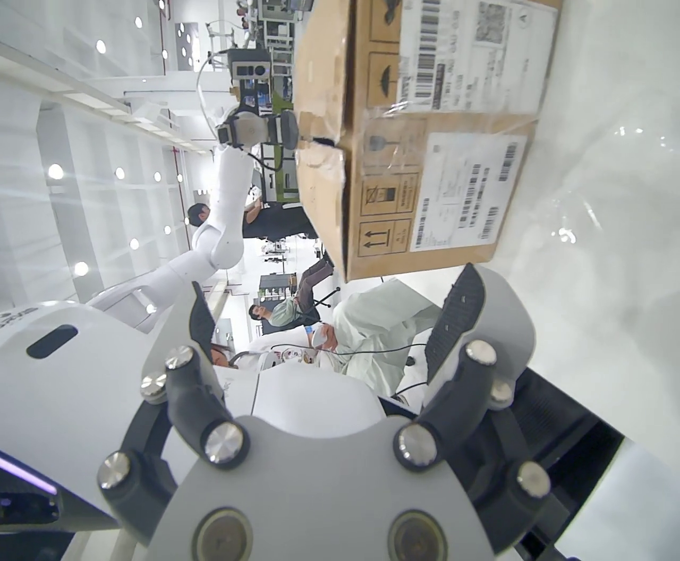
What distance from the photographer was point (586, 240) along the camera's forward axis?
0.173m

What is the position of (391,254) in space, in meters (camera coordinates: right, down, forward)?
(0.059, -0.017, 0.238)

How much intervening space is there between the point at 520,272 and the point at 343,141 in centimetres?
20.6

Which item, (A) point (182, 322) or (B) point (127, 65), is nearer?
(A) point (182, 322)

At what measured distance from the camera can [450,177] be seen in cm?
21.2

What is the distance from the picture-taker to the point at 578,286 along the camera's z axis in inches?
7.14

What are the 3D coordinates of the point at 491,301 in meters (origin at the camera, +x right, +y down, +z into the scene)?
(0.052, 0.009, 0.078)

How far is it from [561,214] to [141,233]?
630.4 cm

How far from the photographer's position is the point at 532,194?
8.46 inches

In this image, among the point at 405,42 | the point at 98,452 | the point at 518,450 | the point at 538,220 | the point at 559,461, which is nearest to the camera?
the point at 518,450

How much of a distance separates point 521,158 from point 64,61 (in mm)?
5707

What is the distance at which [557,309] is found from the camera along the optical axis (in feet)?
0.657

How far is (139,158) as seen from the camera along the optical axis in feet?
16.315

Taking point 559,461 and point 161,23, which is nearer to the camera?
point 559,461

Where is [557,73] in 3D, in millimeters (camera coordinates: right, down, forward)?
(178, -153, 173)

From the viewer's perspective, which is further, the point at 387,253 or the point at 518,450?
the point at 387,253

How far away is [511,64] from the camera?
0.572 ft

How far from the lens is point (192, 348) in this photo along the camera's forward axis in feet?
0.259

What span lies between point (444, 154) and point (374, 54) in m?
0.090

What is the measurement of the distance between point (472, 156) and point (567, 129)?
0.070 meters

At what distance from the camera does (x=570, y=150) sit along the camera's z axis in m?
0.177

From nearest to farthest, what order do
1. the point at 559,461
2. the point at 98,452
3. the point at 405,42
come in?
1. the point at 405,42
2. the point at 98,452
3. the point at 559,461

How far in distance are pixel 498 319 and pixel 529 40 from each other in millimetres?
231
